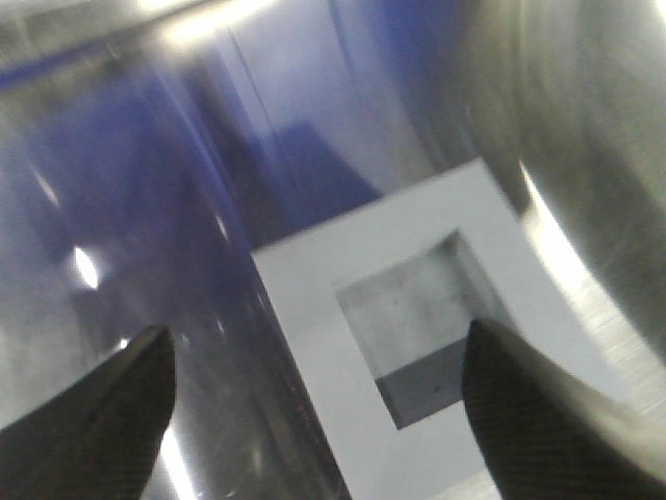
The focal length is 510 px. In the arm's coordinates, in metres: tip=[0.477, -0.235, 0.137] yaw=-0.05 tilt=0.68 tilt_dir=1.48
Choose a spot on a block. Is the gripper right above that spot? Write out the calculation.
Block: at (311, 314)
Where the gripper would land: (315, 367)
Error right in the picture: about -0.002 m
Error up in the picture: about 0.016 m
Picture right, in the arm's axes = (cos(yaw), sin(yaw)) = (cos(-0.05), sin(-0.05)) = (0.999, -0.050)
Picture up, in the arm's axes = (-sin(yaw), cos(yaw)) = (0.050, 0.999)
Move = error right * picture right + error up * picture up = -0.002 * (0.999, -0.050) + 0.016 * (0.050, 0.999) = (-0.001, 0.016) m
Goal = tip + move = (0.477, -0.235) + (-0.001, 0.016) = (0.476, -0.219) m
Length of the move = sqrt((-0.001)^2 + 0.016^2) = 0.016 m
Lined up (within 0.02 m)? 0.016 < 0.02, so yes
